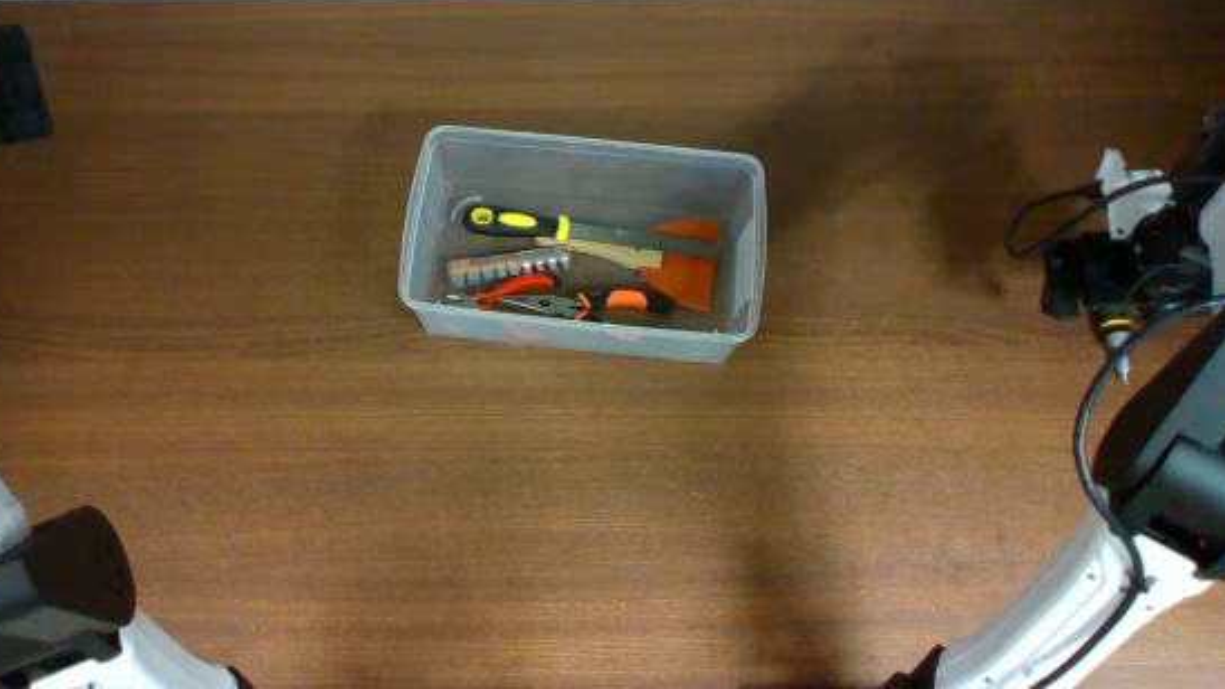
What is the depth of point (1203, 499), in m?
0.531
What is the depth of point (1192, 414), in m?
0.525
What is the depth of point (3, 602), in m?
0.409
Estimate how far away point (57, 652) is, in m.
0.482
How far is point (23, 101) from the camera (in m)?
0.604
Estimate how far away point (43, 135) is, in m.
0.609
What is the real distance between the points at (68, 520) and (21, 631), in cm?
5.3
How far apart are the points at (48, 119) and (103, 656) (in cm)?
31.2
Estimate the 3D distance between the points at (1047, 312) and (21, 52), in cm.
83.5
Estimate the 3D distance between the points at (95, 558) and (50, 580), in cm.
5.9
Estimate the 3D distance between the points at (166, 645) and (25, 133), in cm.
31.6
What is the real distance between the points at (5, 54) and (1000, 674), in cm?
71.6
